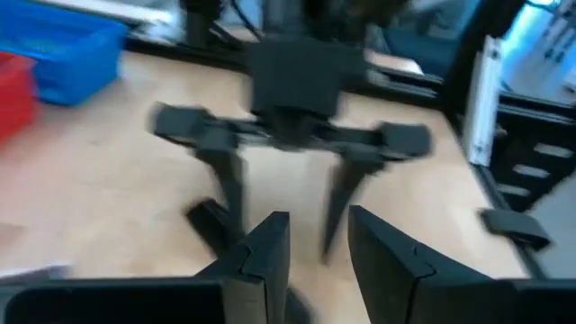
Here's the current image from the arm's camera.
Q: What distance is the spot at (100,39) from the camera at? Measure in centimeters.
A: 30.3 centimeters
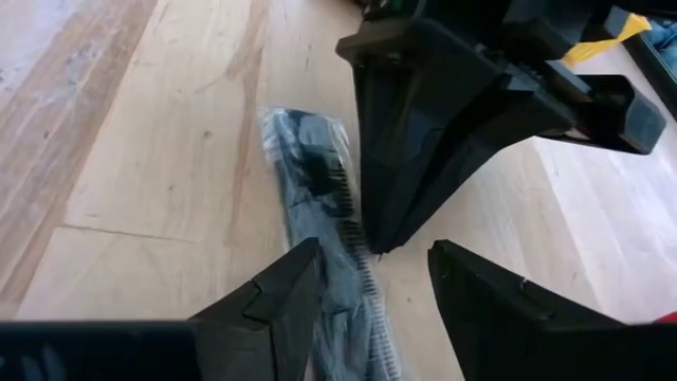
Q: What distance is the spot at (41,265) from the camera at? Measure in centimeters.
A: 8.9 centimeters
